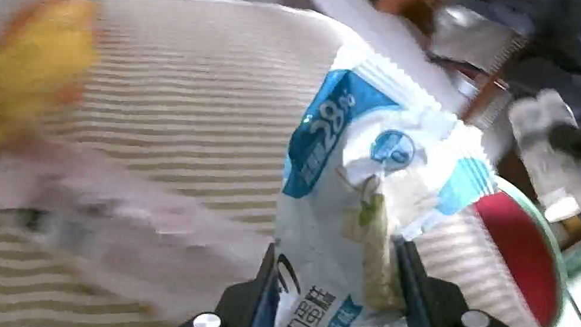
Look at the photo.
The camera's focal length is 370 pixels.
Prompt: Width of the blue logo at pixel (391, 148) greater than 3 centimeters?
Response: nope

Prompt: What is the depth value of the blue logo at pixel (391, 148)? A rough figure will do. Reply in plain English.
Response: 10 centimeters from the camera.

